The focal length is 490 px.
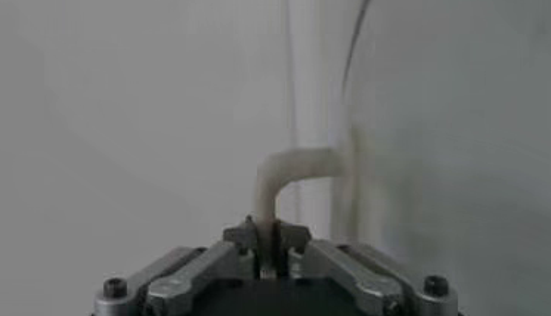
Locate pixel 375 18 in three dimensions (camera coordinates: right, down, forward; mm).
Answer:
(57, -80, 276)

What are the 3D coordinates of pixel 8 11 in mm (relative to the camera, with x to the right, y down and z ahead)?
(-294, -160, 498)

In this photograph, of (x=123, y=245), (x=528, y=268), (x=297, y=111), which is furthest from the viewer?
(x=123, y=245)

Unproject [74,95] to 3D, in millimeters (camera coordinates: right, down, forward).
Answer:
(-221, -69, 513)

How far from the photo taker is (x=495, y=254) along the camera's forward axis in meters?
0.204

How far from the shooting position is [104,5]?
52.1 cm

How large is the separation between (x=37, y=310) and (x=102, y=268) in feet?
0.257

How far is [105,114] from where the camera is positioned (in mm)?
520

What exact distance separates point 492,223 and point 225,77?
37.9cm

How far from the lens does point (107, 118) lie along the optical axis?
521 millimetres

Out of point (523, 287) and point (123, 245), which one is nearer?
point (523, 287)

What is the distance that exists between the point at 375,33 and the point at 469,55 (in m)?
0.089

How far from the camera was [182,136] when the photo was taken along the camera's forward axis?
53.9 cm

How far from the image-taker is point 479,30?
18.9cm

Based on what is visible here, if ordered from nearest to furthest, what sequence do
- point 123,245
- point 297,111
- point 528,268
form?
point 528,268 → point 297,111 → point 123,245

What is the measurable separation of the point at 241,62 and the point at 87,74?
172mm

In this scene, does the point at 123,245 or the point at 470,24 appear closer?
the point at 470,24

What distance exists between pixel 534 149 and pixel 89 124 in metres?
0.449

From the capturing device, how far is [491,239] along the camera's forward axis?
0.222 metres

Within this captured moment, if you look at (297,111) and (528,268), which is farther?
(297,111)

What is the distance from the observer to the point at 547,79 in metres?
0.178

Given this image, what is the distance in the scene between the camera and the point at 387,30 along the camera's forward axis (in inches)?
10.40

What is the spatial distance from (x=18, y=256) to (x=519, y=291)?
1.575 ft
